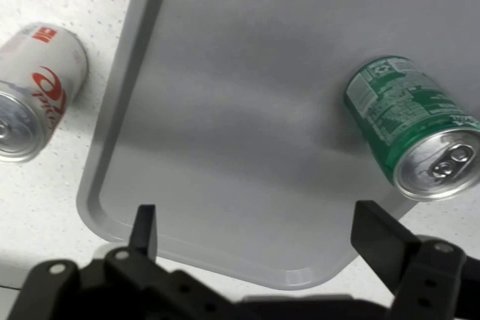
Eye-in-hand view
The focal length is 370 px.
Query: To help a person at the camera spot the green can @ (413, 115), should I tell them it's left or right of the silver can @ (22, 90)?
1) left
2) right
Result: 2)
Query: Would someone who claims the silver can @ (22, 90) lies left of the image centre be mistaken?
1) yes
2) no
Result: 2)
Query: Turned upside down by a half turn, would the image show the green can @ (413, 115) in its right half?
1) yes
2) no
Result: 2)
